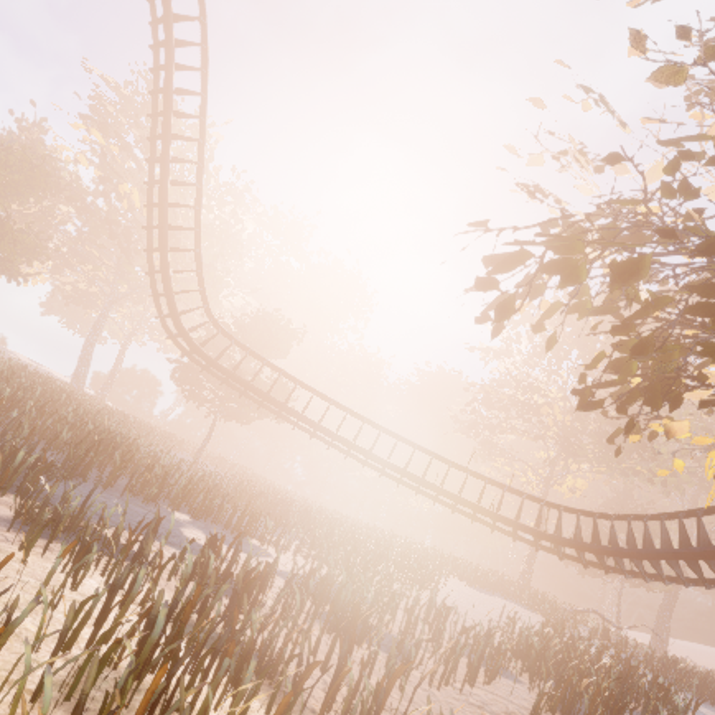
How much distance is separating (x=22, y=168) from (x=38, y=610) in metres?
33.9

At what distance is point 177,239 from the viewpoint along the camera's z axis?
39152mm

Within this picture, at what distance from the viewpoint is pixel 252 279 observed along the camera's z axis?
66562 millimetres

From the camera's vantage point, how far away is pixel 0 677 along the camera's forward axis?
569 centimetres

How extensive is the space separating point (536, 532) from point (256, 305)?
3422 centimetres

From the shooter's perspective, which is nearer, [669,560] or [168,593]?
[168,593]

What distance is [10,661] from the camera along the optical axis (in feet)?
19.8

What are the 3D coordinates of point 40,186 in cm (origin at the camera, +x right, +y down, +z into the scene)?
(-1907, -1025, 3415)

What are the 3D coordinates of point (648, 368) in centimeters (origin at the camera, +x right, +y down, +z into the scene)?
(569, 22, 987)

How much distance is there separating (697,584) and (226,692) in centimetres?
1528

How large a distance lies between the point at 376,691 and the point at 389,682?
0.72 m

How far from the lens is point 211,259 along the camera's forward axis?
4345 centimetres

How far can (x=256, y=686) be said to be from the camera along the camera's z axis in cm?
641

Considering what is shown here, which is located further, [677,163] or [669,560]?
[669,560]

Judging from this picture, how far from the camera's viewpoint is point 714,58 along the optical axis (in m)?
7.26

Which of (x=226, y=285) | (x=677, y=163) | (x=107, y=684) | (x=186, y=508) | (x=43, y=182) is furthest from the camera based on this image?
(x=226, y=285)

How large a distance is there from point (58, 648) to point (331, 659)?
5719 millimetres

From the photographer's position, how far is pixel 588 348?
4009 centimetres

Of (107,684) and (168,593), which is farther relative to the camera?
(168,593)

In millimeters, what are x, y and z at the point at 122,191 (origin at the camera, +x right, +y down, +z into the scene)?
(-15218, -10760, 36489)

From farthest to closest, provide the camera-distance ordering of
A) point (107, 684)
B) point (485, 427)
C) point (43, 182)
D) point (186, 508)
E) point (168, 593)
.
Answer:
point (485, 427) > point (43, 182) > point (186, 508) > point (168, 593) > point (107, 684)

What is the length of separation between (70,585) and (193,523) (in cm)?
874

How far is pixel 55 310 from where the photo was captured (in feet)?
248
